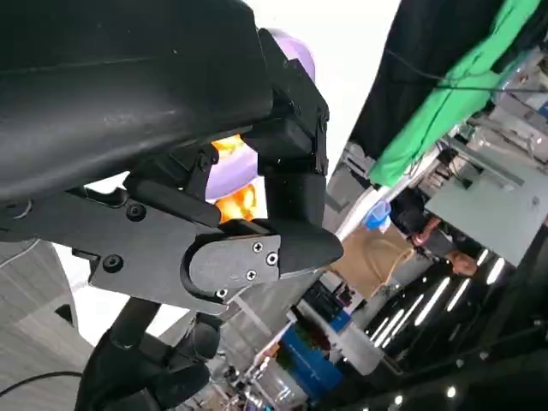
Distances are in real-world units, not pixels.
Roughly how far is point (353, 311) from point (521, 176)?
496.2 centimetres

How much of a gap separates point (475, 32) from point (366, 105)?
271 mm

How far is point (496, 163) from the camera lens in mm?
1281

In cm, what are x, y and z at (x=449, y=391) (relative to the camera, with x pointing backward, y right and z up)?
(-367.4, 187.9, -204.8)

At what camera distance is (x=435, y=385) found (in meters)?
3.896

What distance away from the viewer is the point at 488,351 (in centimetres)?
370.3

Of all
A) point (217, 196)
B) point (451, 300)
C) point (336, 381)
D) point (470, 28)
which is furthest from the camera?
point (336, 381)

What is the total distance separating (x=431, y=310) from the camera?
4.965 m

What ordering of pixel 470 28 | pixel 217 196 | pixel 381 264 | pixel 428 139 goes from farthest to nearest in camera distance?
pixel 381 264 → pixel 428 139 → pixel 470 28 → pixel 217 196

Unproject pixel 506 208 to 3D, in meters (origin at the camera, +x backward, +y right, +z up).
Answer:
(-1.189, 0.811, -0.006)

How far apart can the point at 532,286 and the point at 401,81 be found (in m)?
4.228

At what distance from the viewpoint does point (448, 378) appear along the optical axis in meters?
3.873

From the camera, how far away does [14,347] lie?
1451 millimetres

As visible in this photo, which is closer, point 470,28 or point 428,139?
point 470,28

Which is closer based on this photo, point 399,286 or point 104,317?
point 104,317

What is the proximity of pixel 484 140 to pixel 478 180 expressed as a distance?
252mm

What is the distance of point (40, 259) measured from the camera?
121.0 centimetres

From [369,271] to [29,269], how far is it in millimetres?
1262

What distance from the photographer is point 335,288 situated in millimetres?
5952

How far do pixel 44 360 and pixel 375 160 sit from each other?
6.199 feet

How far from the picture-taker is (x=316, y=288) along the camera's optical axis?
598.9 cm

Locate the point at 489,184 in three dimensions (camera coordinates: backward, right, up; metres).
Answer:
(-1.257, 0.792, 0.084)
